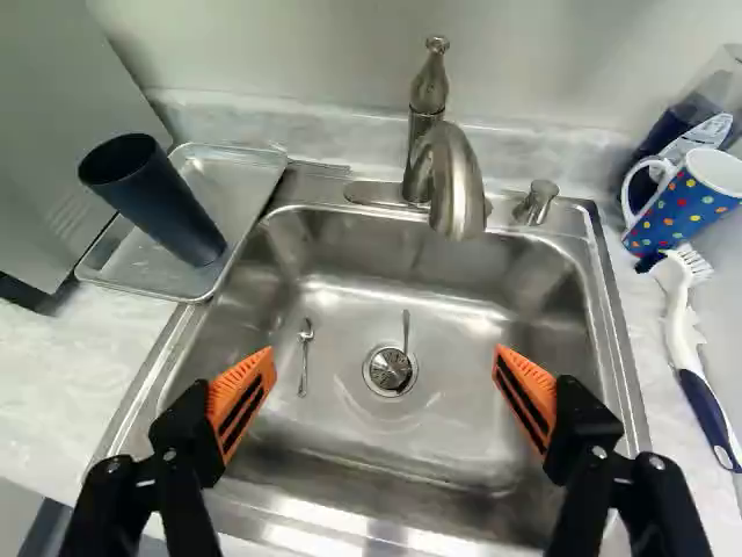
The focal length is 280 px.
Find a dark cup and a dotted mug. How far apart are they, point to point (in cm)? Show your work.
Dark cup: pixel (132, 153), depth ≈ 33.2 cm
Dotted mug: pixel (689, 185), depth ≈ 32.3 cm
Offset in the image plane ≈ 67.8 cm
Depth offset = 33.2 − 32.3 = 0.9 cm
Distance = √(offset in the image plane² + depth offset²) = √(67.8² + 0.9²) = 67.8 cm
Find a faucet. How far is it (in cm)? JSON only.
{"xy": [442, 168], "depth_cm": 24.4}
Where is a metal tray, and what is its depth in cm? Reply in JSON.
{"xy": [233, 180], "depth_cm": 53.1}
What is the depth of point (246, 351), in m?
0.49
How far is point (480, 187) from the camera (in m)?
0.24
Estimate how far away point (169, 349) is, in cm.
37.3
